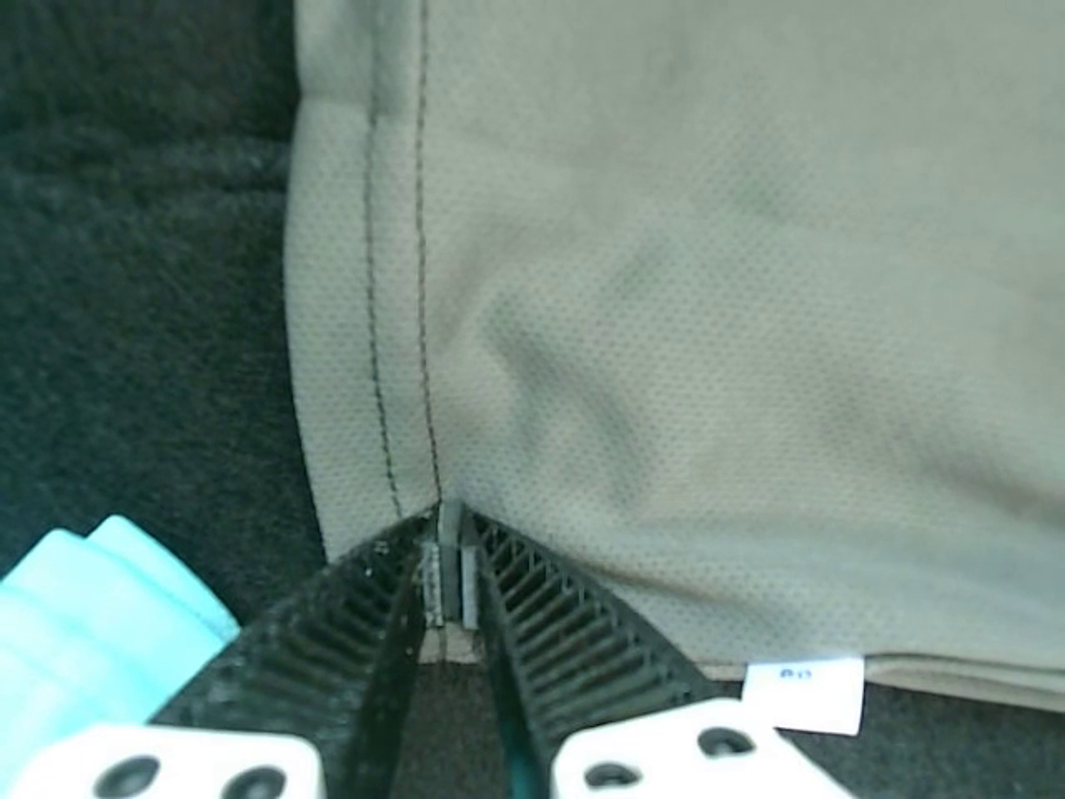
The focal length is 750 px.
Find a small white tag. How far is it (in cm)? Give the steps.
Pixel: (802, 689)
Edges: (743, 697), (862, 697)
Size in the image = 862 − 743 = 119 px
Actual size ≈ 2.5 cm
Distance = focal length × actual size / size in the image = 750 × 2.5 / 119 = 15.8 cm
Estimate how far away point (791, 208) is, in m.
0.15
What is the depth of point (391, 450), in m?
0.14
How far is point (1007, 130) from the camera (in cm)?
16.0
